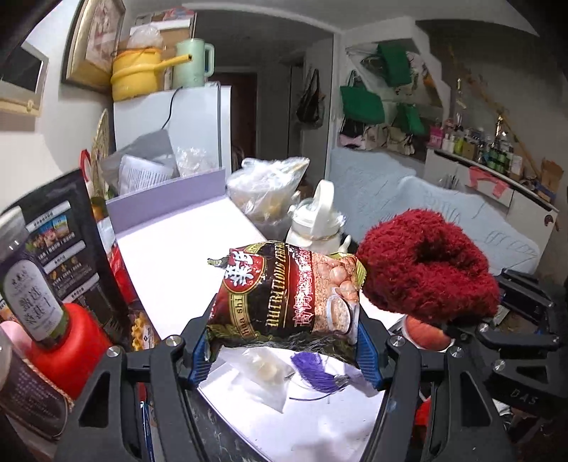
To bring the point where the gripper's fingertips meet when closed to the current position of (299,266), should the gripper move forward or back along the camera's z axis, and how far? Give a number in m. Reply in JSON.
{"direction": "back", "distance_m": 0.033}

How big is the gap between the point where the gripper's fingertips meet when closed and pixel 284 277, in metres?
0.044

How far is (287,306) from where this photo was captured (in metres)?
0.083

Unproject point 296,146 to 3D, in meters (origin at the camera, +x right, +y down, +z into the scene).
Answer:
(0.179, -1.272, 2.776)

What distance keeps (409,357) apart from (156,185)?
1.187ft

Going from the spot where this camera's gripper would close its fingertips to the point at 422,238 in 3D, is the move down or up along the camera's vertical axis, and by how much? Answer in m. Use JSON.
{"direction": "up", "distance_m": 0.036}

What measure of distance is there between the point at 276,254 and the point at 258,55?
330.6 cm

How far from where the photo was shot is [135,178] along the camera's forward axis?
1.197ft

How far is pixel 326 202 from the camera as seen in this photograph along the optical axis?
309 millimetres

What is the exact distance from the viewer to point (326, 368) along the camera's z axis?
0.263 meters

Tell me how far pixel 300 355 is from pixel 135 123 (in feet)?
3.070

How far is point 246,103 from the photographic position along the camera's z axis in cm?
315.3

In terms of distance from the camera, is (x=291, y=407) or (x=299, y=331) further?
(x=291, y=407)

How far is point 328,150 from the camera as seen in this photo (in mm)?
1827

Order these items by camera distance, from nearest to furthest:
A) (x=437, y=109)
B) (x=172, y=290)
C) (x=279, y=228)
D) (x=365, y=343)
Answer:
1. (x=365, y=343)
2. (x=172, y=290)
3. (x=279, y=228)
4. (x=437, y=109)

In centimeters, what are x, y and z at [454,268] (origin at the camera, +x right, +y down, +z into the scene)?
(10.3, 1.7, 10.0)

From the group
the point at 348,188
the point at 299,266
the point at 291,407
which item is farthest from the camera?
the point at 348,188

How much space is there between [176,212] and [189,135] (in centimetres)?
60.4

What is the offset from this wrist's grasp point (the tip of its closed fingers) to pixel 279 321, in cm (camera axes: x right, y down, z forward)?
(-0.1, -0.4, -5.0)

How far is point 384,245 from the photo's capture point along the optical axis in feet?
0.349

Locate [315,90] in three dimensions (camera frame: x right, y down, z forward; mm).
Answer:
(330, -1519, 1808)

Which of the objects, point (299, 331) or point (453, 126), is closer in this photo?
point (299, 331)

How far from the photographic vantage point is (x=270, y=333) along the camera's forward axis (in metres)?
0.080

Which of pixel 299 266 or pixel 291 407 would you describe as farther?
pixel 291 407

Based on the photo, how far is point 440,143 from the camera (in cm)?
122.3

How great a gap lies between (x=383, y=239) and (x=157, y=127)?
0.910 m

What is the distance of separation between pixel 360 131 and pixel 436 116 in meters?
0.875
